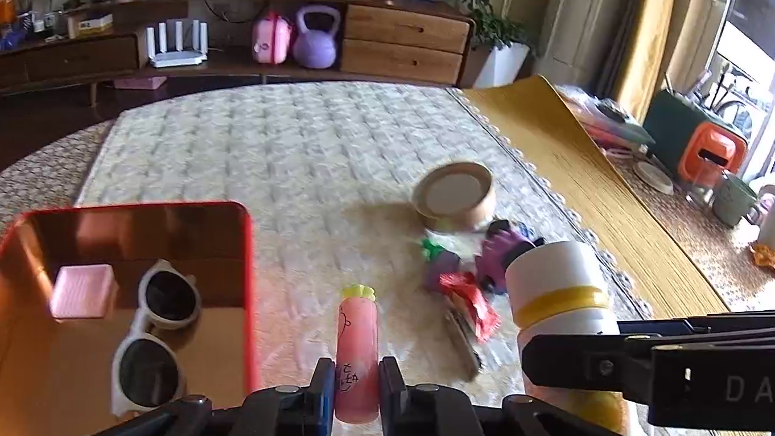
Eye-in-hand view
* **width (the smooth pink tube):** 0.6 in
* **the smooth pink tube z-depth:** 6.1 in
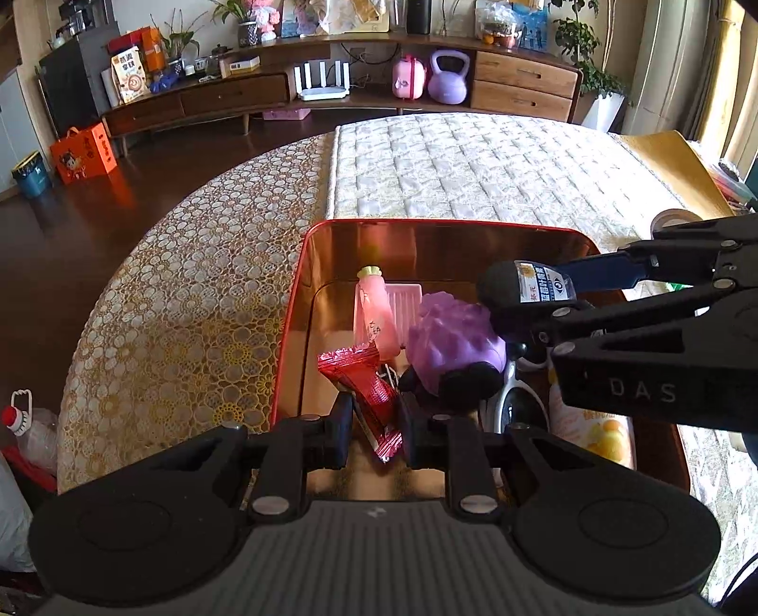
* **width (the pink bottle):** 0.6 in
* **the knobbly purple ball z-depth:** 6.3 in
